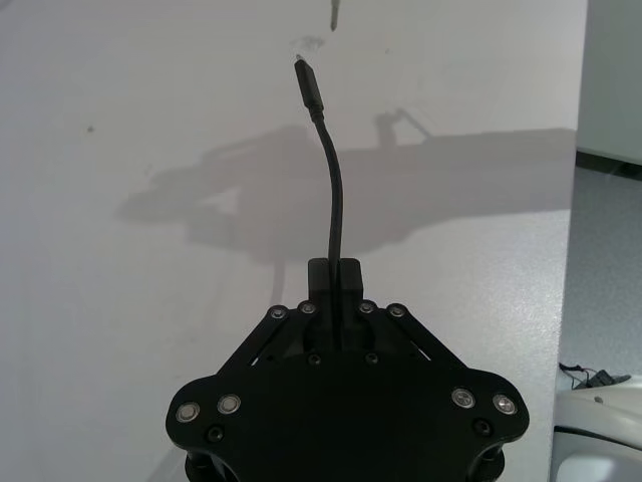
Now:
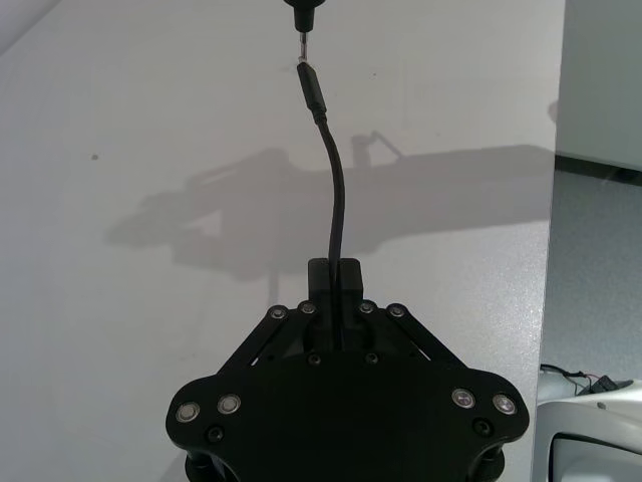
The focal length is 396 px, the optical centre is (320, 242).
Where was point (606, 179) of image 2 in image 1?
[610, 173]
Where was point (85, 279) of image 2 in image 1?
[90, 258]
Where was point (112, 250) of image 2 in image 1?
[118, 229]
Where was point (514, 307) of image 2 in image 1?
[531, 299]
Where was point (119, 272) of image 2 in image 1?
[125, 252]
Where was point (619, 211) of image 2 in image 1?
[622, 207]
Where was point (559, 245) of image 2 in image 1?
hidden
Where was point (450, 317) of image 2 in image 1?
[466, 307]
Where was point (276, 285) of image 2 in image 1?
[287, 270]
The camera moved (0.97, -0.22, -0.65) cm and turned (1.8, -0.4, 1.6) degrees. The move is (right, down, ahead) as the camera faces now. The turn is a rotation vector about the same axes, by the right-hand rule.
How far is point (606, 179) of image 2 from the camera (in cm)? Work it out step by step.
Match in image 1: (610, 173)
Lens distortion: small
Without the rotation = (610, 173) rotated by (-1.8, 0.4, -1.6) degrees = (611, 177)
Disparity in x = 611 - 606 = 5 px, too small to triangulate
Depth by eye: about 113.2 cm
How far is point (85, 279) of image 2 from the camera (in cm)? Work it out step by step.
Match in image 1: (90, 258)
Lens distortion: small
Without the rotation = (90, 258) rotated by (-1.8, 0.4, -1.6) degrees = (94, 277)
Disparity in x = 94 - 85 = 9 px, too small to triangulate
Depth by eye: about 27.5 cm
